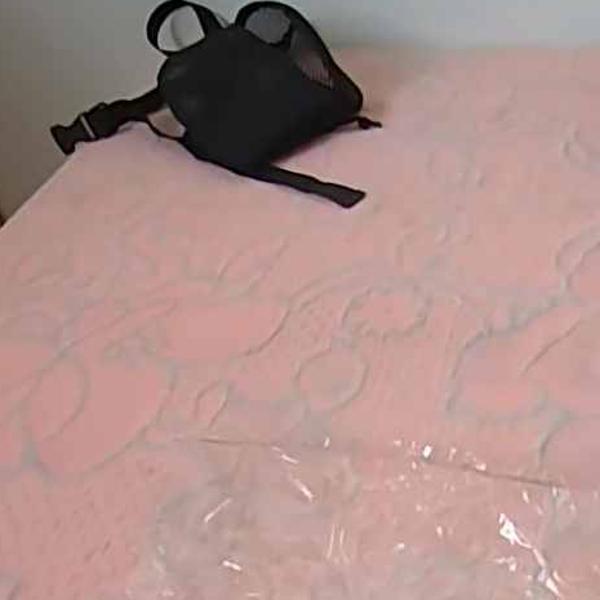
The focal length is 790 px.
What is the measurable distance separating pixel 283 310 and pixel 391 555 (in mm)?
201

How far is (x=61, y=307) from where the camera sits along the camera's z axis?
563 millimetres

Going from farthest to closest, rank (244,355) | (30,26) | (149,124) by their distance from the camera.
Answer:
(30,26)
(149,124)
(244,355)

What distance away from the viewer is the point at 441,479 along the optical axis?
0.396 metres

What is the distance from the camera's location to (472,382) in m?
0.467

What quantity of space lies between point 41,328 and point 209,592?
9.90 inches

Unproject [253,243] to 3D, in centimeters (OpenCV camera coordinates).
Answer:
(-3.5, -4.3, 59.8)

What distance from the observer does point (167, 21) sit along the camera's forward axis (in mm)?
915

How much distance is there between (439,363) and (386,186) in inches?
8.09

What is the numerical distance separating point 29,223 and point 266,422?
0.996ft

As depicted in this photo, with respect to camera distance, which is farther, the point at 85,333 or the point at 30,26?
the point at 30,26

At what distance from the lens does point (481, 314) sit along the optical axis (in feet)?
1.678

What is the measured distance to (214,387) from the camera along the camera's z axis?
0.488 metres

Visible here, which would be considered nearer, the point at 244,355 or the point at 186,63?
the point at 244,355

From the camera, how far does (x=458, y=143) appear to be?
682mm

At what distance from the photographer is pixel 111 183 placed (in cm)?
68.9

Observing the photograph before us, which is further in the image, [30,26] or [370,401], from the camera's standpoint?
[30,26]

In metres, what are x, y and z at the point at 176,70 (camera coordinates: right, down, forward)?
(-0.125, -0.231, 0.789)

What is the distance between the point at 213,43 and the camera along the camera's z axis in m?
0.810

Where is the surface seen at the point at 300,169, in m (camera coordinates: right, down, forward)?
(0.000, -0.112, 0.676)

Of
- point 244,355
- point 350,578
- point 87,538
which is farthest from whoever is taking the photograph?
point 244,355

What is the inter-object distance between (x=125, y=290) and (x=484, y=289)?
0.253 m

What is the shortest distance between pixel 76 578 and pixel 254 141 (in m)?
0.416
